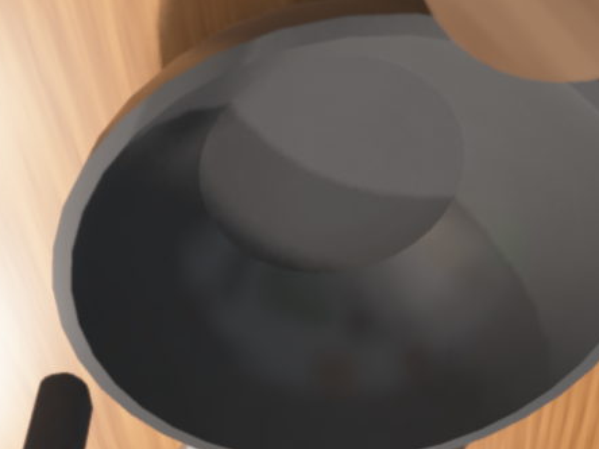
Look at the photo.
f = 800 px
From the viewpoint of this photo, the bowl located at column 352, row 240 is 17.5 centimetres away.
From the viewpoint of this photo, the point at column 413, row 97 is 15.4 centimetres away.
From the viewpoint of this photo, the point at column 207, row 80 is 10.9 centimetres away.
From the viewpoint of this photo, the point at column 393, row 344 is 17.9 centimetres away.
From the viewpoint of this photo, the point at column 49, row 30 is 14.3 centimetres away.
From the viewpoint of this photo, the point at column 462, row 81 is 14.8 centimetres away.
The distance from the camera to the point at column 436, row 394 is 17.2 centimetres.
